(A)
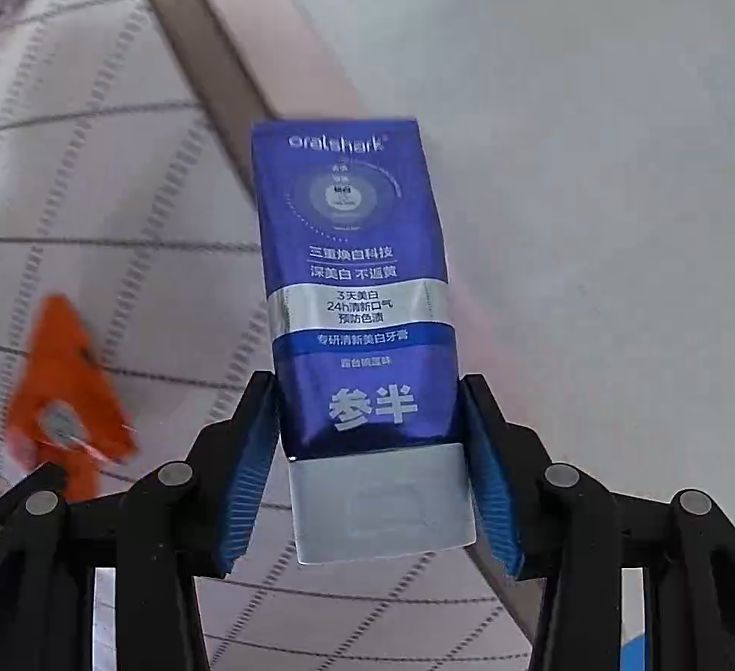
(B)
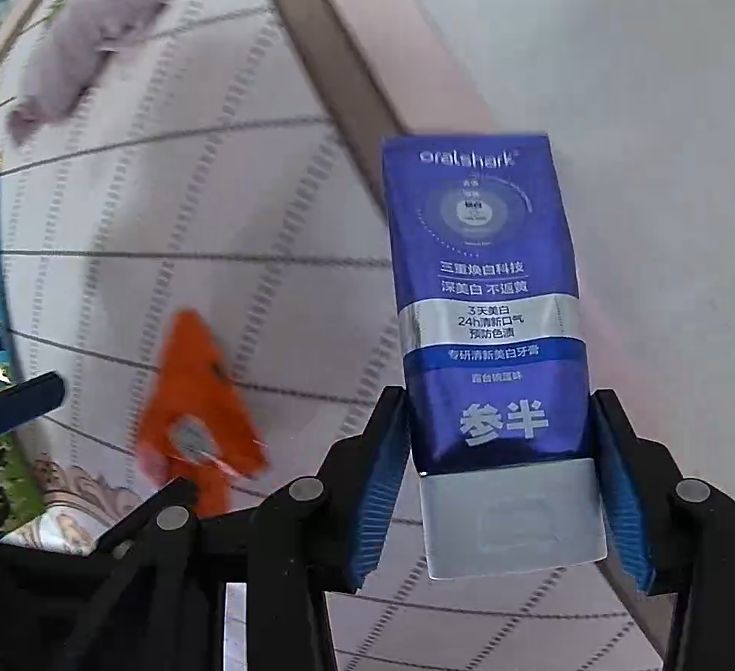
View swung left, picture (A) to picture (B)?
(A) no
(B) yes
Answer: B
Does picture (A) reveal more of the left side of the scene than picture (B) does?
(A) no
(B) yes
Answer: A
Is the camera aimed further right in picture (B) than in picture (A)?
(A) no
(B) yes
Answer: A
